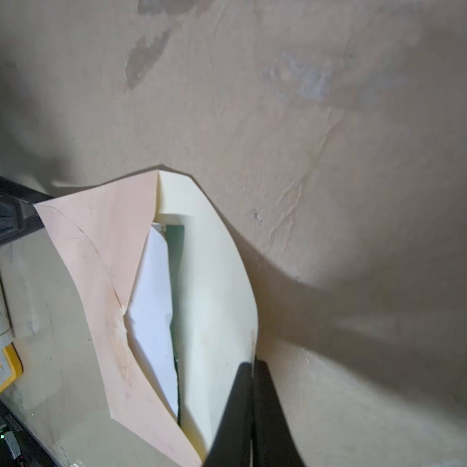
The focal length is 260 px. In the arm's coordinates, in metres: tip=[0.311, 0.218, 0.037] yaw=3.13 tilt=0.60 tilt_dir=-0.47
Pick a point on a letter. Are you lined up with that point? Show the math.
Letter: at (152, 308)
Spot straight below the gripper: (276, 347)
Offset right in the picture ≈ -0.074 m
Offset up in the picture ≈ -0.001 m
Picture right, in the arm's axes = (cos(yaw), sin(yaw)) = (cos(3.13), sin(3.13)) = (-1.000, 0.012)
Picture up, in the arm's axes = (-sin(yaw), cos(yaw)) = (-0.012, -1.000)
Move = offset right · picture right + offset up · picture up = -0.074 · (-1.000, 0.012) + (-0.001) · (-0.012, -1.000) = (0.074, 0.000) m
Target = tip + move = (0.311, 0.218) + (0.074, 0.000) = (0.385, 0.218) m
Distance to move = √(0.074² + 0.000²) = 0.074 m
Lined up (within 0.02 m)? 0.074 ≥ 0.02, so no
